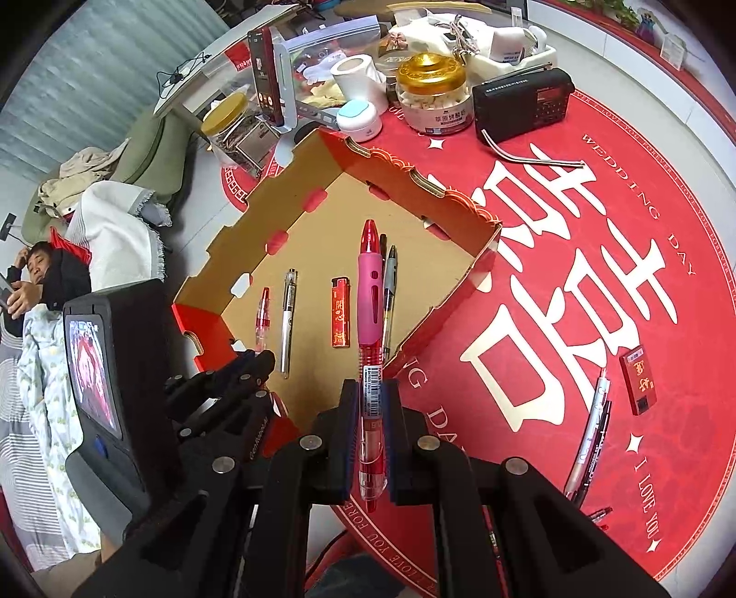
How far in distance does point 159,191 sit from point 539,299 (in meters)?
1.550

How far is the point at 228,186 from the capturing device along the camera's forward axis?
0.586 metres

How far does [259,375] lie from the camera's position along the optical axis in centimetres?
19.2

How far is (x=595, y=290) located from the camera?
9.14 inches

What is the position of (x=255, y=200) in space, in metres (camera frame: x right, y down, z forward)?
(-0.140, -0.137, 0.301)

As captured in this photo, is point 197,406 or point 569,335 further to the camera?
point 569,335

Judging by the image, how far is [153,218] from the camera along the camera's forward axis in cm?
99.5

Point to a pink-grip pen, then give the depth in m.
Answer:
(370, 294), 0.122 m

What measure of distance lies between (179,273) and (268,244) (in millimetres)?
1097

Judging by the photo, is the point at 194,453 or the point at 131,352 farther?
the point at 194,453

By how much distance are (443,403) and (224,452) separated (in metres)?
0.210

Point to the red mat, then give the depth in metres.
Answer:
[598,229], 0.241 metres

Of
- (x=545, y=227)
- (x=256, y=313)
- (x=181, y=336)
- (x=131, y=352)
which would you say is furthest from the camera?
(x=181, y=336)

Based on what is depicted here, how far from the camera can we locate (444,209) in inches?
9.56

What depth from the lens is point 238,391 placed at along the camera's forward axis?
0.514 ft

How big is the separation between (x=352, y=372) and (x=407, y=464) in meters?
0.226

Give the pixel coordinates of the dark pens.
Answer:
[390,275]

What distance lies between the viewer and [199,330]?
0.305 m

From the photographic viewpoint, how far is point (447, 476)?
0.062 metres

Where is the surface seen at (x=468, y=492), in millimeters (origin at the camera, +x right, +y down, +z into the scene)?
(23, 43, 55)

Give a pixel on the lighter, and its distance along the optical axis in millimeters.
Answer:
(339, 317), 303 millimeters
